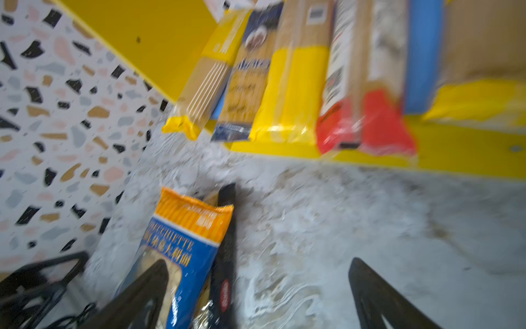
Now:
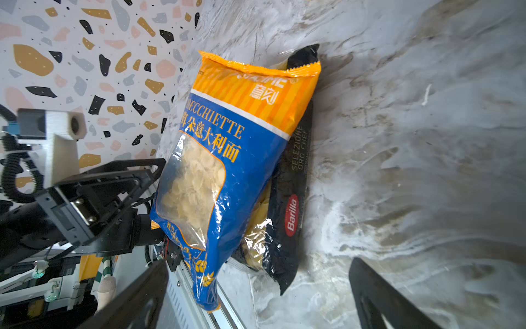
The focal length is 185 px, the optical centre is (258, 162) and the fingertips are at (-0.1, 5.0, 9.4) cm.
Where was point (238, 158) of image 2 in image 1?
[189, 263]
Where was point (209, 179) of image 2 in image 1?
[168, 280]
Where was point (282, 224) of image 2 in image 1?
[218, 303]
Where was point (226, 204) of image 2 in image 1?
[181, 296]
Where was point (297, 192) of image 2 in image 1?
[228, 277]
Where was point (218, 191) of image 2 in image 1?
[175, 288]
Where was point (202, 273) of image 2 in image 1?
out of view
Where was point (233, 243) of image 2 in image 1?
[184, 327]
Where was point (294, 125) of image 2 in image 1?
[222, 237]
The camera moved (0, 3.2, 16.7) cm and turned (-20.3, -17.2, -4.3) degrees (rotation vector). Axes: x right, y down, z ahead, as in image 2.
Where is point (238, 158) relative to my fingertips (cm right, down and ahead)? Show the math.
Match in image 1: (189, 263)
Lens distortion: small, but non-square pixels can throw off triangulation
Depth by eye ~ 16.6 cm
Right of the camera = (x - centre x) * depth / focal length = (238 - 258) * 16.6 / 185 = -1.8 cm
Down from the camera = (y - centre y) * depth / focal length = (158 - 162) * 16.6 / 185 = -0.4 cm
Offset = (right, down, depth) - fingertips = (-1.8, -0.4, 16.6) - (-0.1, 5.0, 9.4) = (-1.7, -5.4, 7.2) cm
Is that point where the fingertips would close? no
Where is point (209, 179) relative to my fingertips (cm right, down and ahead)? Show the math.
Match in image 1: (168, 280)
Lens distortion: small
Without the rotation = (168, 280) rotated by (20.3, 17.2, 4.3) degrees = (232, 192)
Shift in x = 232 - 209 = 23 px
Pixels from centre = 232 - 258 = -26 px
Depth = (focal length * move right - pixels from centre * move ahead) / shift = (185 * 0 - (-26) * 16.7) / 23 = (0 - (-434.2)) / 23 = 434.2 / 23 = 18.9 cm
Right of the camera = (x - centre x) * depth / focal length = (209 - 258) * 18.9 / 185 = -5.0 cm
Down from the camera = (y - centre y) * depth / focal length = (179 - 162) * 18.9 / 185 = 1.7 cm
Offset = (right, down, depth) - fingertips = (-5.0, 1.7, 18.9) - (-0.1, 5.0, 9.4) = (-4.9, -3.3, 9.5) cm
Is that point where the fingertips would close? no
